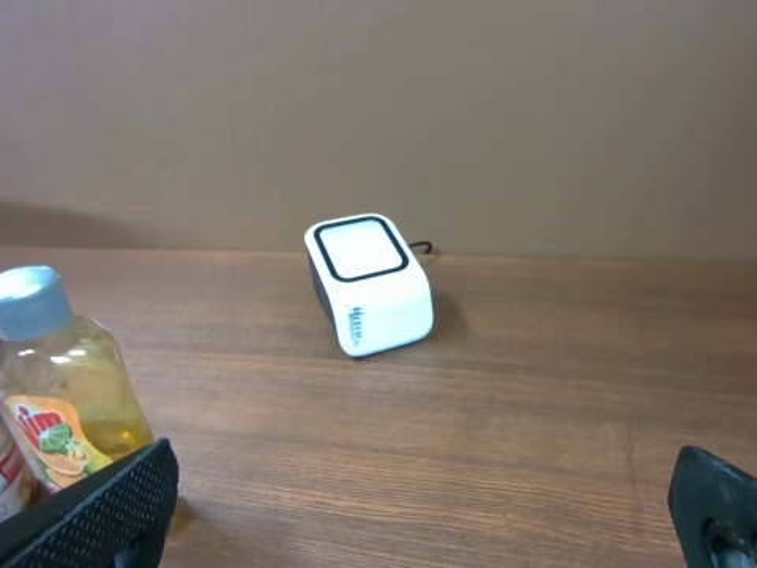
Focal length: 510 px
When shrinking the frame from the right edge only, which survives the crop longest, the boxy white scanner or the bottle near <59, 373>? the bottle
Gripper's trailing side when heading for the boxy white scanner, camera view: right or left? right
If only the left half of the picture were blacked out, would the bottle near <59, 373> be mostly blacked out too? yes
If a sensor reports each object's distance from the lens in meters, which reading would be lower, the boxy white scanner or the bottle near <59, 373>? the bottle
If a level laser beam moves downward across the image from its top, which of the bottle near <59, 373> or the boxy white scanner does it cross first? the boxy white scanner
If a scanner read this picture from top to bottom, which of the bottle near <59, 373> or the boxy white scanner would get scanned first? the boxy white scanner
